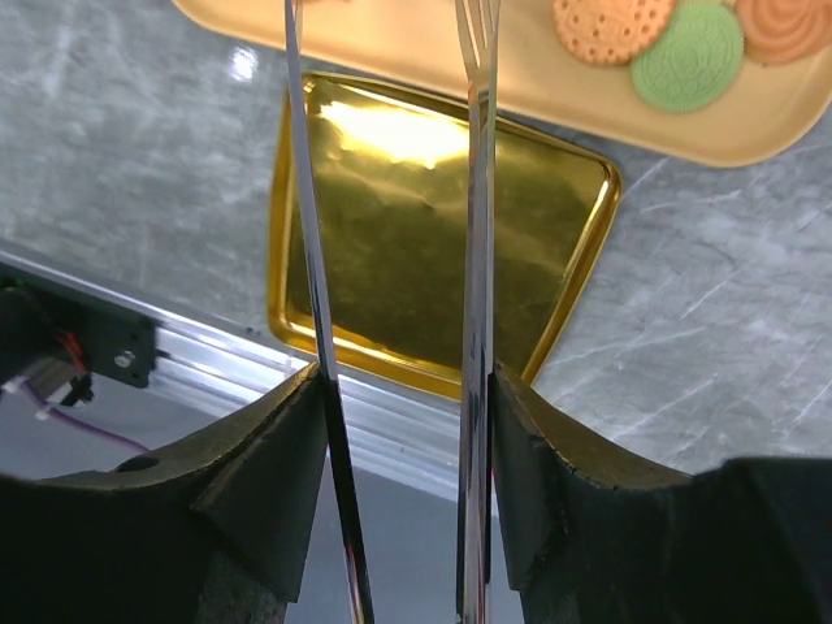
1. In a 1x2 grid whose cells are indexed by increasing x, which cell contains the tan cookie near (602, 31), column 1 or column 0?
column 1
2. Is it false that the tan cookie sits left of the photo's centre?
yes
